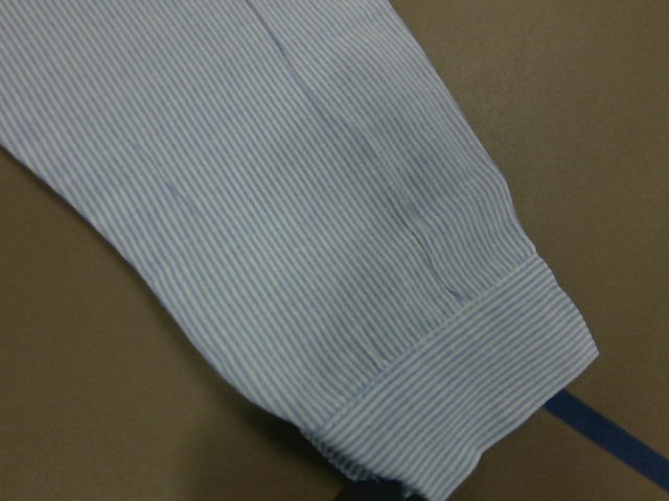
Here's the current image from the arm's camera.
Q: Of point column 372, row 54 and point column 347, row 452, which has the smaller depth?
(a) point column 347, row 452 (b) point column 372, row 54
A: (a) point column 347, row 452
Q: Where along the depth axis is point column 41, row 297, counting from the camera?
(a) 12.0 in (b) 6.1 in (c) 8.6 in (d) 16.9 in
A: (b) 6.1 in
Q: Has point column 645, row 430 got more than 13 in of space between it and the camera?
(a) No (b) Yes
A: (a) No
